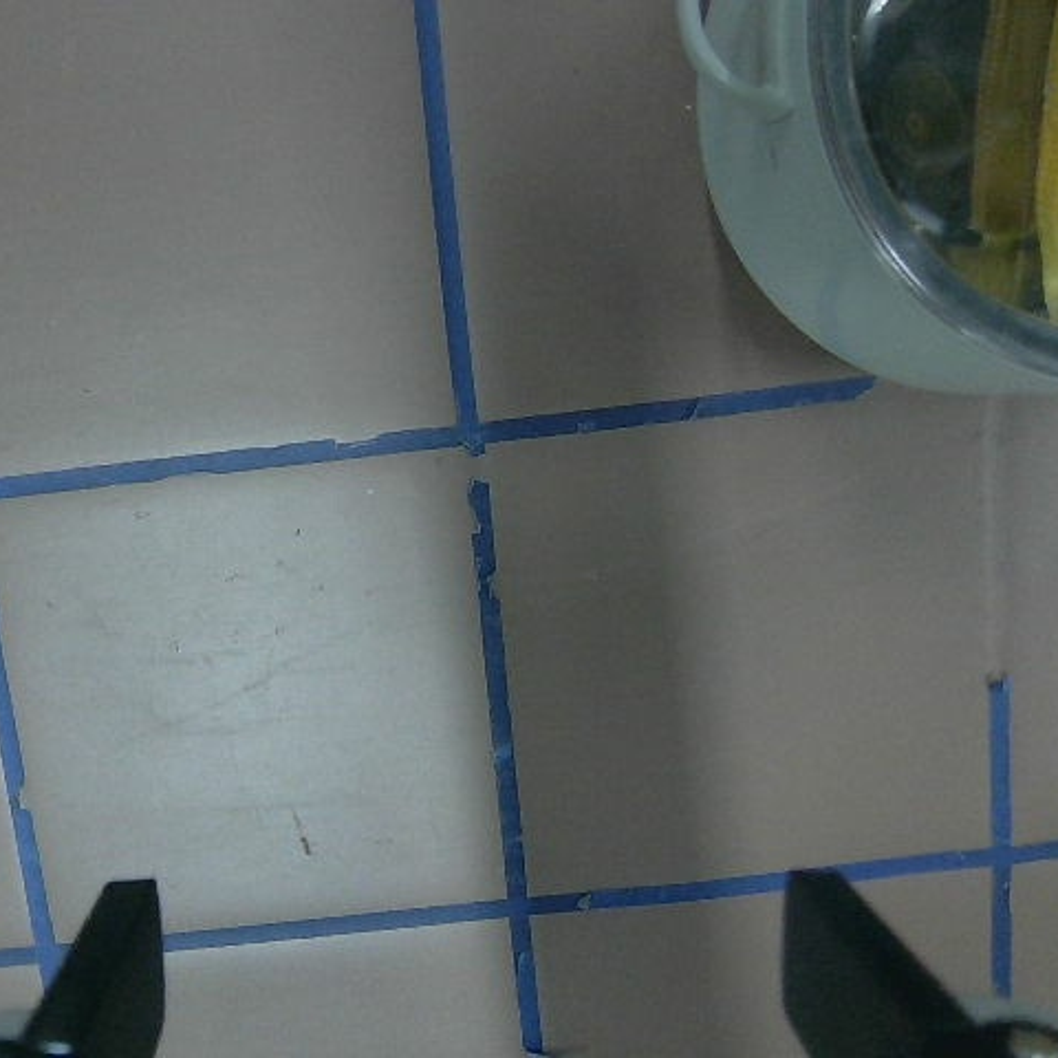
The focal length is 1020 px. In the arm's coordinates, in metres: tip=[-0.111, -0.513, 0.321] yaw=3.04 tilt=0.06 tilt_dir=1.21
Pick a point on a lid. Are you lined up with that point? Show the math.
Lid: pixel (948, 100)
Spot straight below the gripper: (422, 542)
Offset right in the image ≈ 0.207 m
Offset up in the image ≈ 0.184 m
Image right, in the arm's axes = (cos(yaw), sin(yaw)) = (cos(3.04), sin(3.04)) = (-0.995, 0.101)
Image up, in the arm's axes = (-sin(yaw), cos(yaw)) = (-0.101, -0.995)
Move = offset right · image right + offset up · image up = 0.207 · (-0.995, 0.101) + 0.184 · (-0.101, -0.995) = (-0.225, -0.162) m
New position = tip + move = (-0.111, -0.513) + (-0.225, -0.162) = (-0.336, -0.675) m
Length of the move = √((-0.225)² + (-0.162)²) = 0.277 m
Lined up (within 0.02 m)? 0.277 ≥ 0.02, so no
